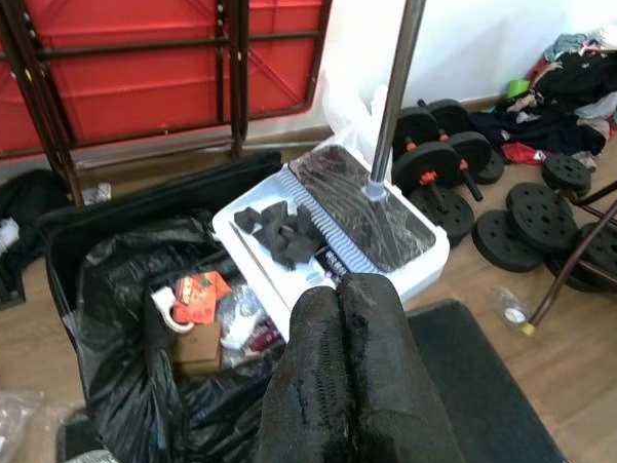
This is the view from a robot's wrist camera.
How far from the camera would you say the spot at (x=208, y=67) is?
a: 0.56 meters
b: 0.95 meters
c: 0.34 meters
b
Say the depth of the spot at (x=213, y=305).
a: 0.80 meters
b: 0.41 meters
a
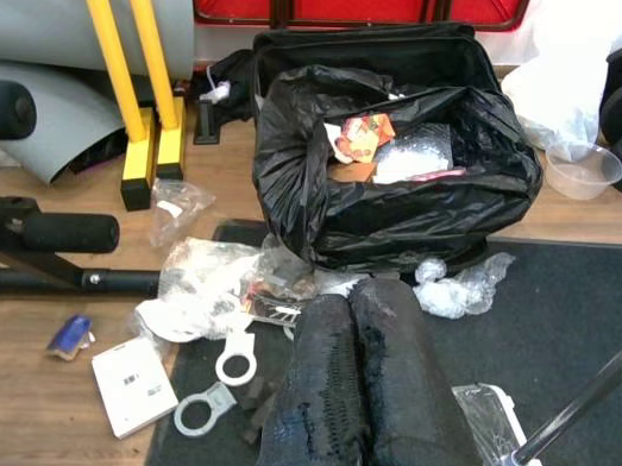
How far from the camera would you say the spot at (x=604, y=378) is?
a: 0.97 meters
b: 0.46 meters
b
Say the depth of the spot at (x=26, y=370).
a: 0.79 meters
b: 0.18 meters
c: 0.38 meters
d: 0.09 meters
a
